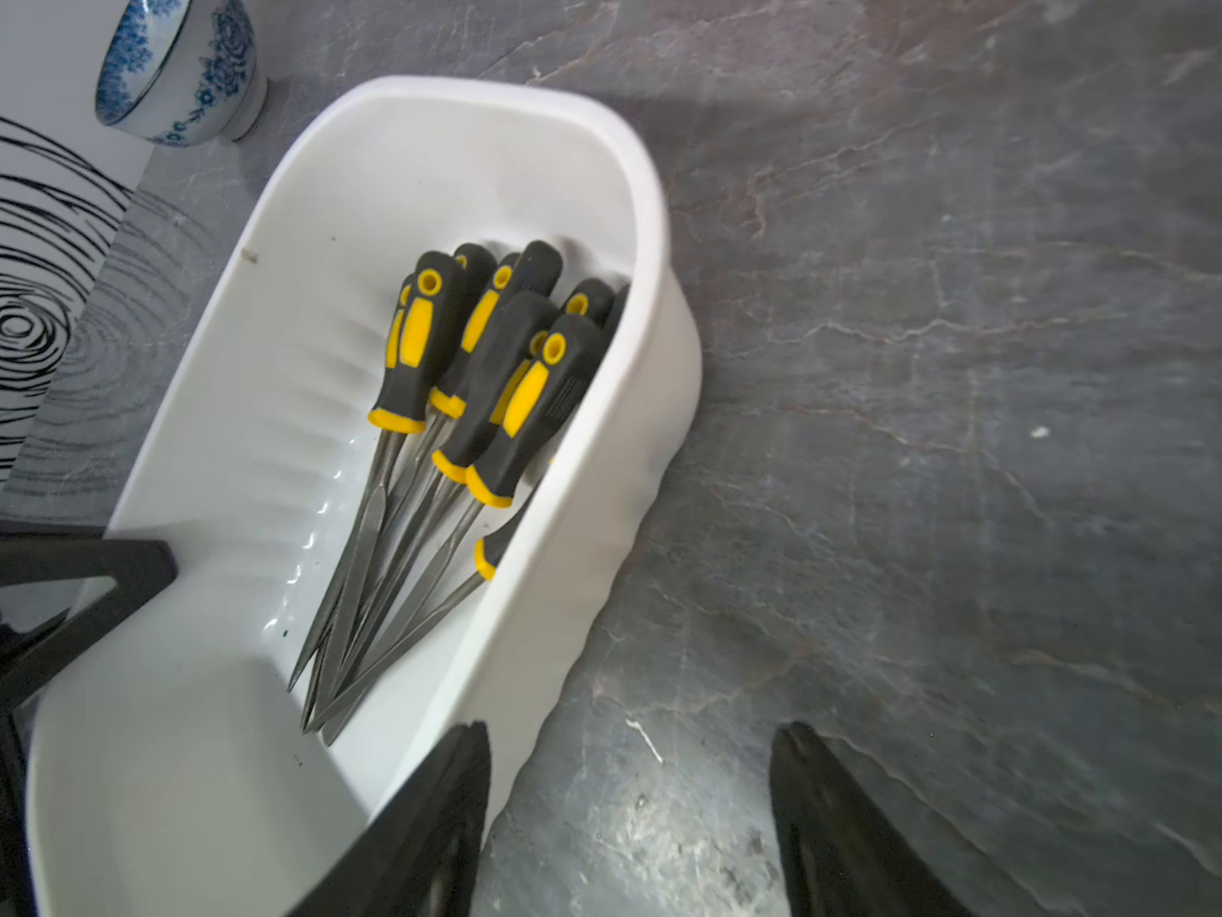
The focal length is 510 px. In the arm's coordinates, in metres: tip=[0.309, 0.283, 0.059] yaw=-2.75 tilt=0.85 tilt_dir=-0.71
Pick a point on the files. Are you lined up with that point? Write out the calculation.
Files: pixel (513, 372)
Going straight down, the gripper lands at: (713, 707)
Error right in the image ≈ -0.045 m
Error up in the image ≈ 0.085 m
Image right, in the arm's axes = (cos(yaw), sin(yaw)) = (cos(-2.75), sin(-2.75)) = (-0.924, -0.382)
Image up, in the arm's axes = (-sin(yaw), cos(yaw)) = (0.382, -0.924)
Move = error right × image right + error up × image up = -0.045 × (-0.924, -0.382) + 0.085 × (0.382, -0.924) = (0.074, -0.061) m
Target = tip + move = (0.309, 0.283) + (0.074, -0.061) = (0.383, 0.222) m
Length of the move = √(0.074² + (-0.061)²) = 0.096 m
Lined up (within 0.02 m)? 0.096 ≥ 0.02, so no
